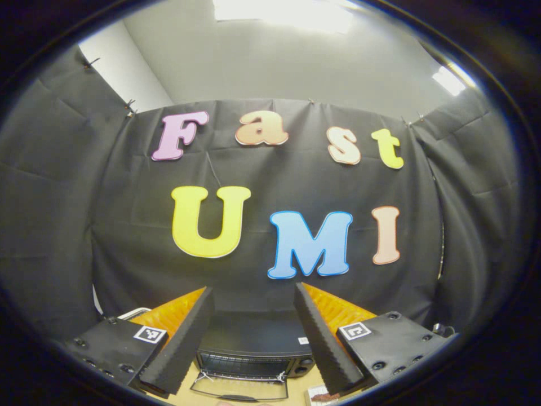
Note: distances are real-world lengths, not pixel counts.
Work out how far the point at <339, 198> is from the point at <180, 246>.
Answer:
~28.6 inches.
What's the distance from my viewpoint to the point at <399, 233>?
Answer:
~28.6 inches.
Of the point at <300, 134> and the point at <180, 246>, which is a longer way from the camera?
Answer:
The point at <300, 134>.
Calculate the distance from the point at <156, 153> to the point at <292, 96>.
Answer:
~79.8 inches.
Need depth of the point at <339, 198> from the camera.
Answer:
~30.2 inches.
How far away does the point at <156, 153> sit from the point where this was shot?
Answer:
~30.3 inches.
